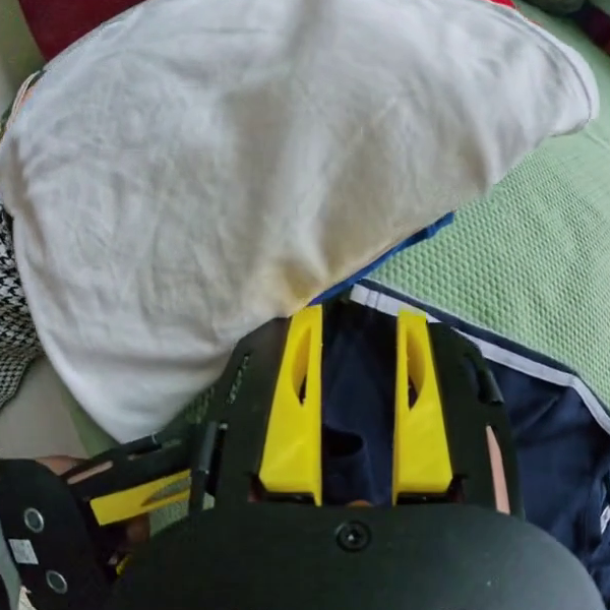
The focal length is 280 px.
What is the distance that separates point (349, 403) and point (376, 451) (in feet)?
0.14

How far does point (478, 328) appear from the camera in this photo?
0.20 m

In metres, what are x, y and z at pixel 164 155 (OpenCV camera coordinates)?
(-0.069, -0.070, 0.119)

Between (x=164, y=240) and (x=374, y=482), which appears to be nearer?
(x=164, y=240)

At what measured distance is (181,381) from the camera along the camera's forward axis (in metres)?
0.16

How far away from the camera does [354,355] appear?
20.8 cm

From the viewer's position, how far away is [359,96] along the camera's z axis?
3.71 inches

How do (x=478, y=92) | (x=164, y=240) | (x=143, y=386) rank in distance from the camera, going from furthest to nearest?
(x=143, y=386)
(x=164, y=240)
(x=478, y=92)

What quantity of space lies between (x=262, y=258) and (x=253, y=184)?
3.1 centimetres

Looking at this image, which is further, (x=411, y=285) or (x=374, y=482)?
(x=411, y=285)

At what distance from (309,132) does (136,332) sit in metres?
0.13

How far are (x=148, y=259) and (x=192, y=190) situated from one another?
0.04 metres

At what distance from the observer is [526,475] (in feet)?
0.55

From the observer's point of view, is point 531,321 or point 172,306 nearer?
point 172,306

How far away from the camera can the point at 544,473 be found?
16.4 cm

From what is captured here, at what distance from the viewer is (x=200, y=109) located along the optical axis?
0.11m

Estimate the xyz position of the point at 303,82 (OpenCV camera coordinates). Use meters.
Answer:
(-0.005, -0.092, 0.099)

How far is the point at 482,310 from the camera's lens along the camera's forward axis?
20.7 cm

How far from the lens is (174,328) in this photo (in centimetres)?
14.0

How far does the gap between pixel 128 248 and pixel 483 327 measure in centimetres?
25.0

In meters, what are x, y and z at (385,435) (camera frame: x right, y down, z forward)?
(0.058, 0.098, 0.192)

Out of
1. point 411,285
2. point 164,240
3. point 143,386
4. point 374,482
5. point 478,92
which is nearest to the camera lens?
point 478,92

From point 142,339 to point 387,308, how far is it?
0.540 feet
